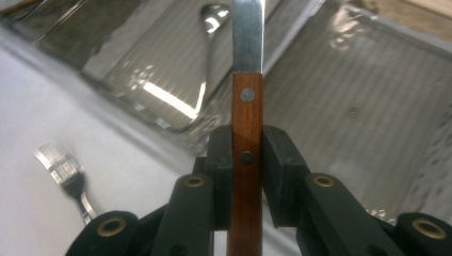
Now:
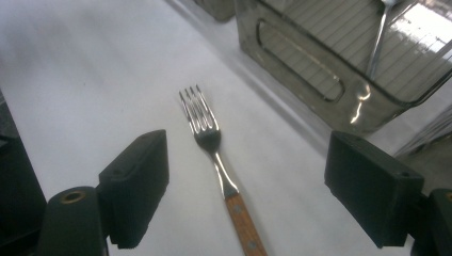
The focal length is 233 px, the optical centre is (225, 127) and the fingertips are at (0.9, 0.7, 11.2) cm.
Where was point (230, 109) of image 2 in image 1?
[92, 151]
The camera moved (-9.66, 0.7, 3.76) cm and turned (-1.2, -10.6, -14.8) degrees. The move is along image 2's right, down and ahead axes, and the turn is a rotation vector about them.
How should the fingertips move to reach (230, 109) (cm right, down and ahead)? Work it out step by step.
Match in image 1: (92, 151)
Lens distortion: small
With the camera's turn undone = (92, 151) rotated by (1.2, 10.6, 14.8) degrees = (143, 118)
Disparity in x = 143 - 230 = -87 px
Pixels from centre = 143 - 225 = -82 px
Depth = (focal length * move right - pixels from centre * move ahead) / disparity = (233 * (-9.66) - (-82) * 3.76) / (-87) = (-2250.78 - (-308.32)) / (-87) = -1942.46 / (-87) = 22.3 cm
Right of the camera = (x - centre x) * depth / focal length = (230 - 225) * 22.3 / 233 = 0.5 cm
Down from the camera = (y - centre y) * depth / focal length = (109 - 127) * 22.3 / 233 = -1.7 cm
Offset = (right, down, depth) - fingertips = (0.5, -1.7, 22.3) - (0.9, 0.7, 11.2) = (-0.4, -2.4, 11.1) cm
Is that point where the fingertips would close? no
